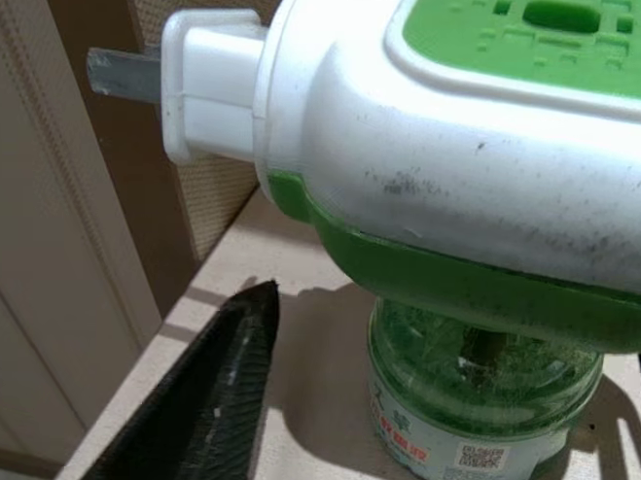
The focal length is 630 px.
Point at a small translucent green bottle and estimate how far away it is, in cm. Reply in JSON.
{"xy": [481, 393], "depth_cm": 10.8}
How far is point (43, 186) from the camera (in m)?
0.469
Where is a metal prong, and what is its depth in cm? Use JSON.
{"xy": [123, 74], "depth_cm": 9.1}
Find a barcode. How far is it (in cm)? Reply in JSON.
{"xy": [478, 458], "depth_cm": 11.7}
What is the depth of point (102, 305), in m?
0.579
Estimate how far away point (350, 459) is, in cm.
13.1
